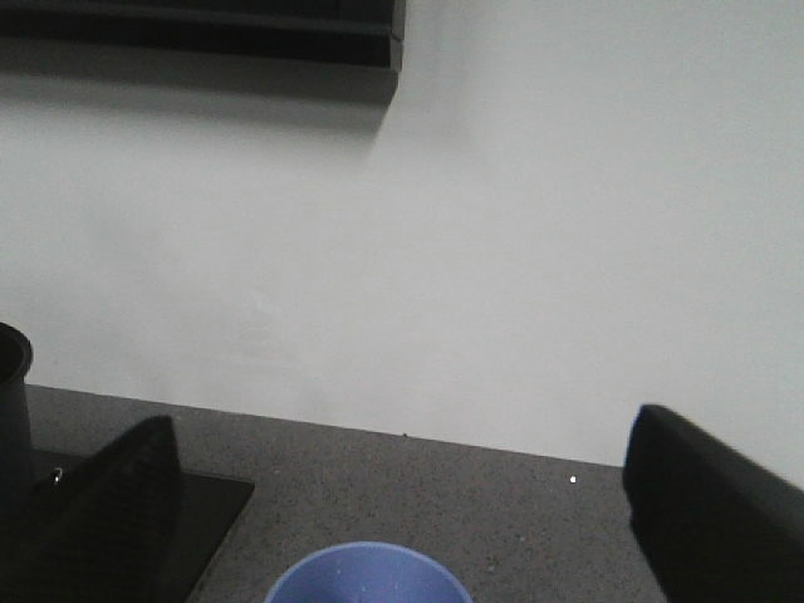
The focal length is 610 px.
side-to-side offset of the black range hood from fingertips
Round it. left by 0.03 m
Where does the black range hood lie vertically with respect to the gripper's line of approach, according to the wrist camera? Round it. up by 0.09 m
Suppose you drive the end effector forward by 0.2 m. Would you still come up short of the black range hood? yes
